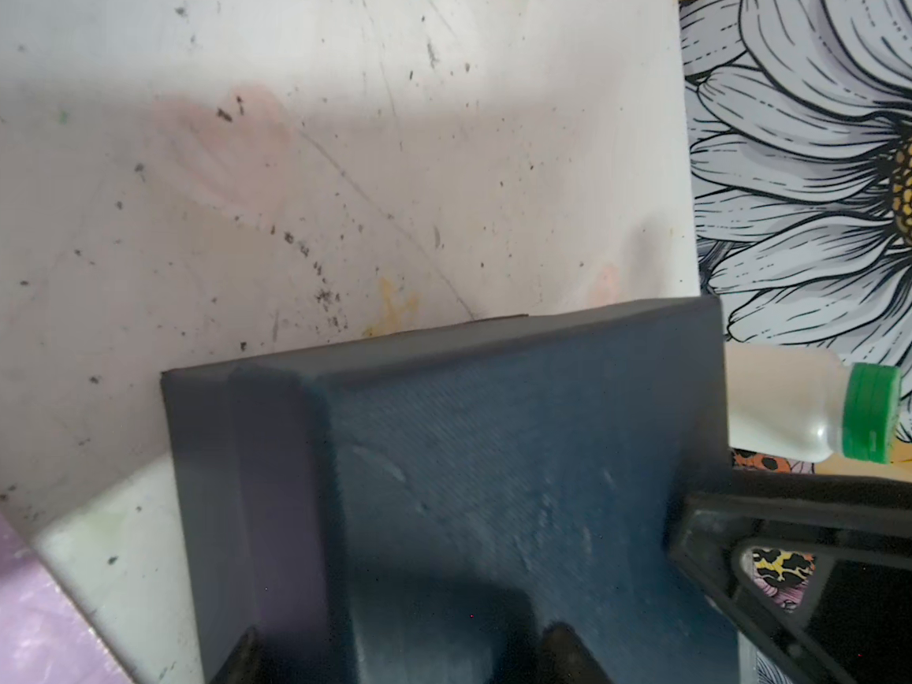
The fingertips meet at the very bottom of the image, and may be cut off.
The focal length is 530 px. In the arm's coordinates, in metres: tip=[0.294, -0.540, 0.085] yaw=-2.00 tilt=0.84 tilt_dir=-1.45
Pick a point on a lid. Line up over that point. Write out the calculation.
Lid: at (868, 425)
Where the gripper would land: (406, 664)
Offset right in the picture ≈ 0.230 m
Offset up in the picture ≈ 0.014 m
Picture right, in the arm's axes = (cos(yaw), sin(yaw)) = (cos(-2.00), sin(-2.00)) = (-0.416, -0.909)
Picture up, in the arm's axes = (-sin(yaw), cos(yaw)) = (0.909, -0.416)
Move = offset right × picture right + offset up × picture up = 0.230 × (-0.416, -0.909) + 0.014 × (0.909, -0.416) = (-0.083, -0.215) m
Goal = tip + move = (0.294, -0.540) + (-0.083, -0.215) = (0.211, -0.755) m
Distance to move = √((-0.083)² + (-0.215)²) = 0.230 m
Lined up to begin with (within 0.02 m)? 0.230 ≥ 0.02, so no
